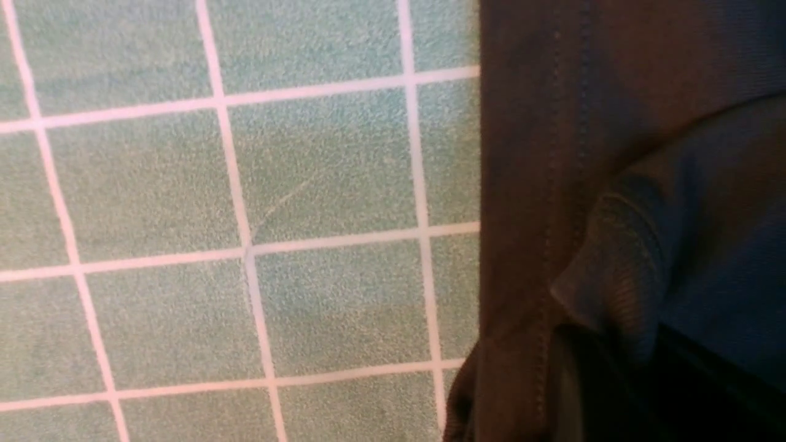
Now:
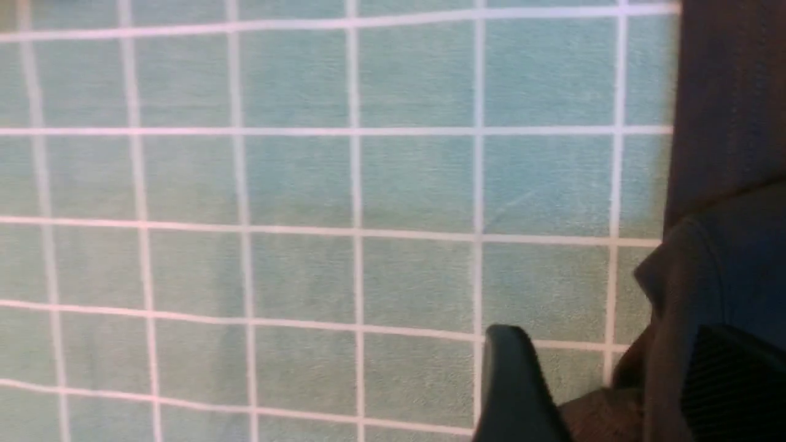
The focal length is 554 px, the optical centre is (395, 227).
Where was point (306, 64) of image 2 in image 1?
out of view
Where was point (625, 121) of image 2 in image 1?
[417, 66]
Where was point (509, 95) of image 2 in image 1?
[252, 45]
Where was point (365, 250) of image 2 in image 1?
[94, 290]
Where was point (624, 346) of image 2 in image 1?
[459, 364]
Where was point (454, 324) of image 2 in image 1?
[239, 370]
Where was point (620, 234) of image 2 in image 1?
[433, 222]
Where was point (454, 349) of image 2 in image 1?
[246, 402]
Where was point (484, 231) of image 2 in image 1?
[253, 241]
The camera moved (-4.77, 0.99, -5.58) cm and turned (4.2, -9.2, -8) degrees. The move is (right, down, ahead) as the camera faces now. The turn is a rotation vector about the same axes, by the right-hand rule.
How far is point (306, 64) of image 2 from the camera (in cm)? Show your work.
Match in image 1: out of view, so can't triangulate
Depth ≈ 21.3 cm
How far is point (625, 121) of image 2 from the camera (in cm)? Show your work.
Match in image 1: (417, 66)
Lens distortion: small
Corrected for the turn = (417, 66) rotated by (-4.2, 9.2, 8) degrees = (526, 117)
Parallax in x = 526 − 625 = -99 px
Pixels from centre = 526 − 395 = 131 px
Depth = (focal length × move right − pixels from centre × move ahead) / parallax = (554 × (-4.77) − 131 × (-5.58)) / (-99) = (-2642.58 − (-730.98)) / (-99) = -1911.6 / (-99) = 19.3 cm
